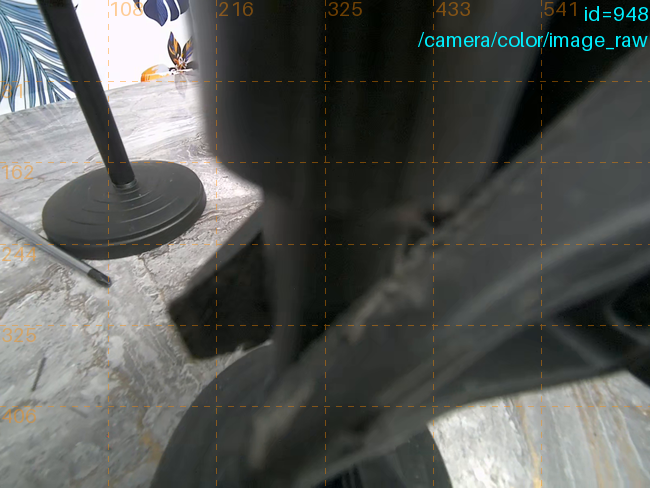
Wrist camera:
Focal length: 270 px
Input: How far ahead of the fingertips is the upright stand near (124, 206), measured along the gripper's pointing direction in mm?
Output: 122
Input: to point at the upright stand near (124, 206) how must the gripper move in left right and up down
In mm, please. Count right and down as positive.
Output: -135, -13
